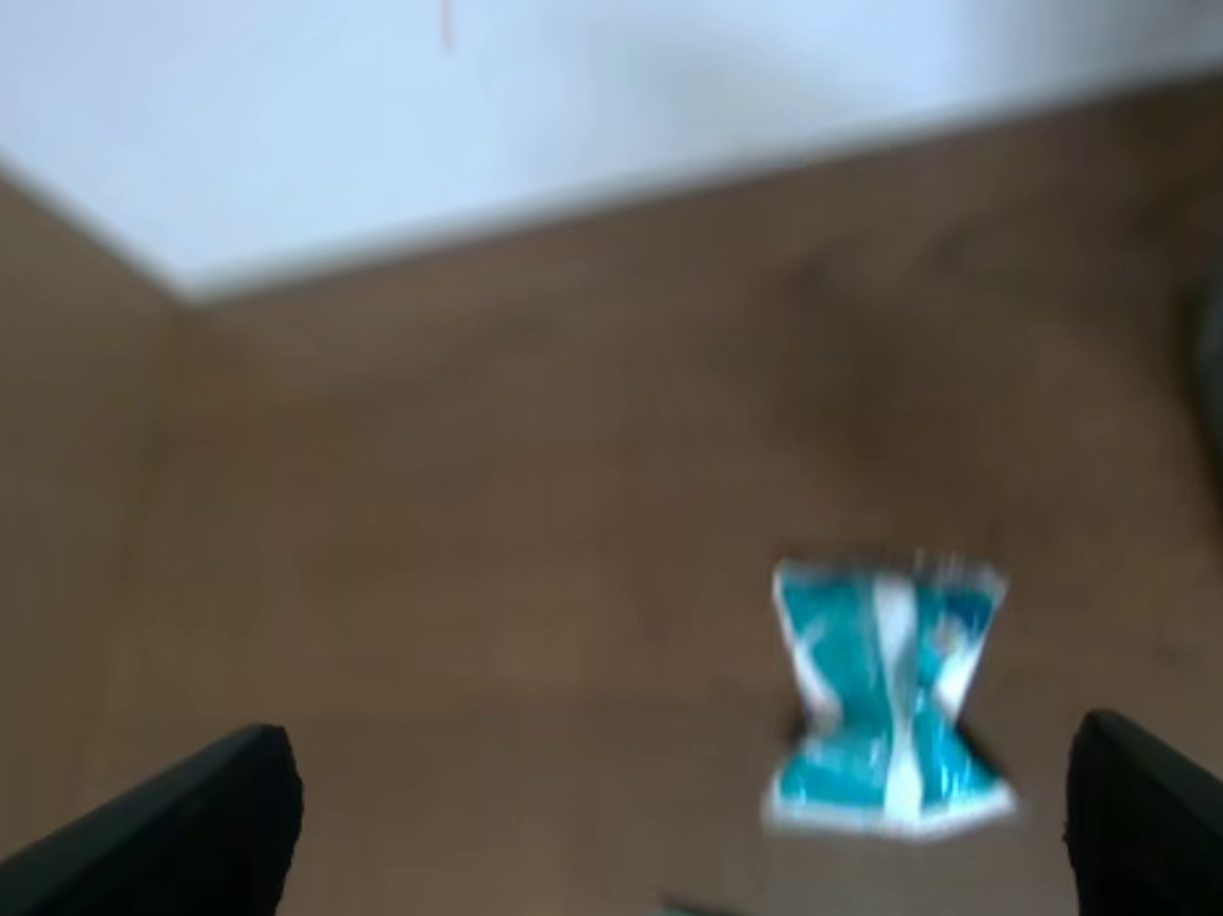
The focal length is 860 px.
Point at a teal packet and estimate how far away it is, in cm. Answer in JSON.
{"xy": [885, 625], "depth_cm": 42.7}
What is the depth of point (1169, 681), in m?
0.410
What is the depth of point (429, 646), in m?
0.549
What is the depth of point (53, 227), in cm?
64.0
